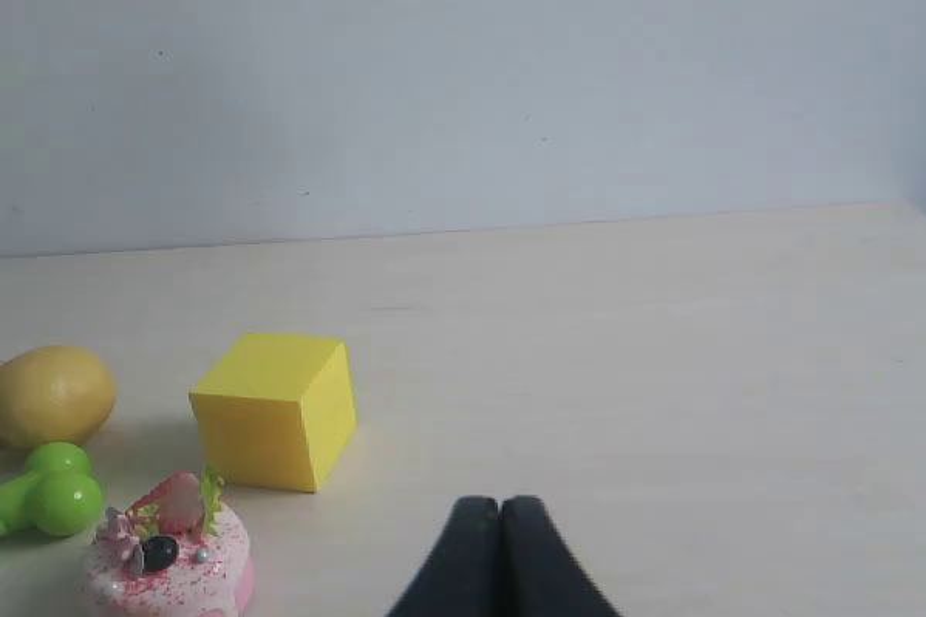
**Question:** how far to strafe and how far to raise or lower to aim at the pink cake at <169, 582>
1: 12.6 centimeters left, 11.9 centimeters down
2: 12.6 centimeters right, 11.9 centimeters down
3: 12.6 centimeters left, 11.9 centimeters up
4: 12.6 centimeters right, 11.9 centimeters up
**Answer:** 1: 12.6 centimeters left, 11.9 centimeters down

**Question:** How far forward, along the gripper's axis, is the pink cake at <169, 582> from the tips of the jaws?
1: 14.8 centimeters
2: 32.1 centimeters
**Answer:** 1: 14.8 centimeters

